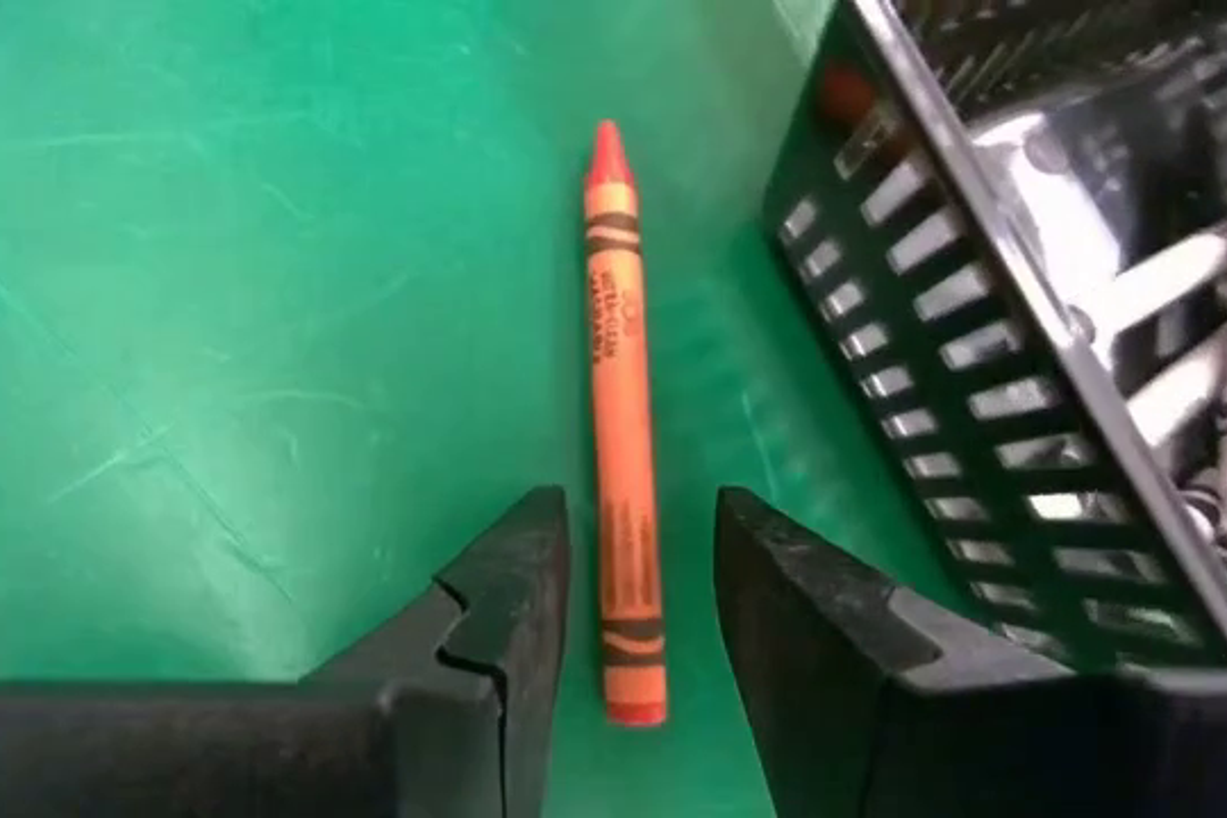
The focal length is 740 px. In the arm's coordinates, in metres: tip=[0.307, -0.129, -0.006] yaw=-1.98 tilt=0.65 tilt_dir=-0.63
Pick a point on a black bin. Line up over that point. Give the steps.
Black bin: at (998, 389)
Going straight down, the gripper lands at: (656, 527)
Gap right in the picture ≈ 0.032 m
Gap up in the picture ≈ 0.013 m
Picture right, in the arm's axes = (cos(yaw), sin(yaw)) = (cos(-1.98), sin(-1.98)) = (-0.398, -0.917)
Picture up, in the arm's axes = (-sin(yaw), cos(yaw)) = (0.917, -0.398)
Move = gap right × picture right + gap up × picture up = 0.032 × (-0.398, -0.917) + 0.013 × (0.917, -0.398) = (-0.001, -0.035) m
Goal = tip + move = (0.307, -0.129) + (-0.001, -0.035) = (0.306, -0.164) m
Length of the move = √((-0.001)² + (-0.035)²) = 0.035 m
Lined up before the move (within 0.02 m)? 0.035 ≥ 0.02, so no
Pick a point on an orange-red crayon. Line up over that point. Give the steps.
Orange-red crayon: at (623, 432)
Going straight down, the gripper lands at: (656, 527)
Gap right in the picture ≈ -0.006 m
Gap up in the picture ≈ 0.013 m
Picture right, in the arm's axes = (cos(yaw), sin(yaw)) = (cos(-1.98), sin(-1.98)) = (-0.398, -0.917)
Picture up, in the arm's axes = (-sin(yaw), cos(yaw)) = (0.917, -0.398)
Move = gap right × picture right + gap up × picture up = -0.006 × (-0.398, -0.917) + 0.013 × (0.917, -0.398) = (0.014, 0.000) m
Goal = tip + move = (0.307, -0.129) + (0.014, 0.000) = (0.321, -0.129) m
Length of the move = √(0.014² + 0.000²) = 0.014 m
Lined up before the move (within 0.02 m)? 0.014 < 0.02, so yes
